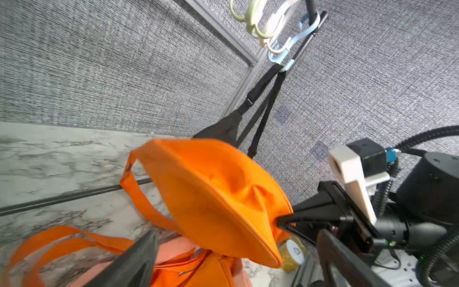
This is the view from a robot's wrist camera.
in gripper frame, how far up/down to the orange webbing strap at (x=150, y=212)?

down 23 centimeters

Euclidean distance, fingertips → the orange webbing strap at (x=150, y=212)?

38 centimeters

